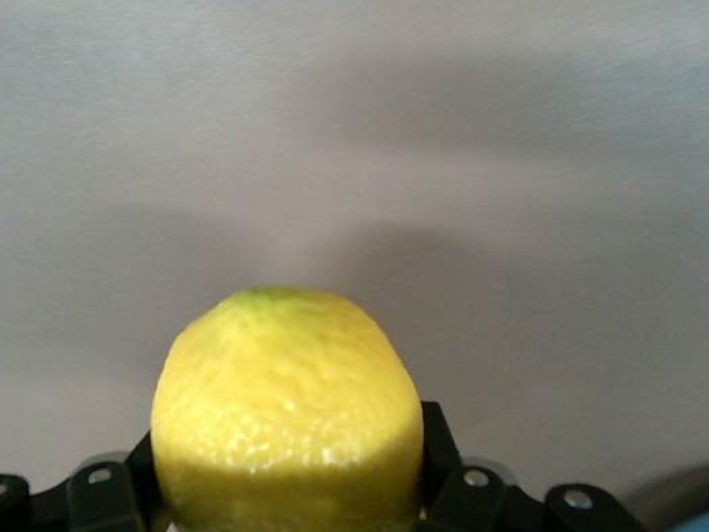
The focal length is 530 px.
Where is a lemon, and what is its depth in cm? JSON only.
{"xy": [288, 417], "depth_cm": 10.2}
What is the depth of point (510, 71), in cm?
17.8
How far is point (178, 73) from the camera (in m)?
0.182
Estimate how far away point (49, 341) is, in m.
0.216
